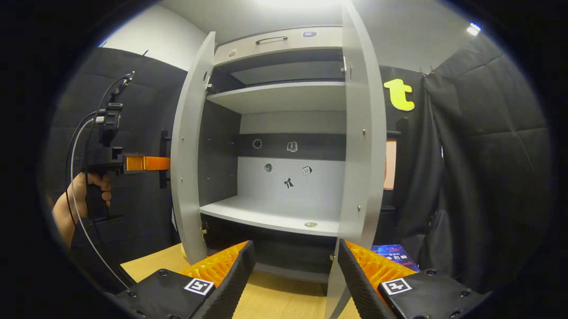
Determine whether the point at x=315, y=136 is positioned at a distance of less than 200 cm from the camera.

Yes.

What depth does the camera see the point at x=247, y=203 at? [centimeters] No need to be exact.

68 cm.

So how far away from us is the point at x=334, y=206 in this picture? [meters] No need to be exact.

0.69 m.

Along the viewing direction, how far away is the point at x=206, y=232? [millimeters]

533 mm.

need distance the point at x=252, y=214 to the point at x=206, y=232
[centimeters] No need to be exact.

21 cm.

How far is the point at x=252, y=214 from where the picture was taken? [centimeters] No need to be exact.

55 cm.

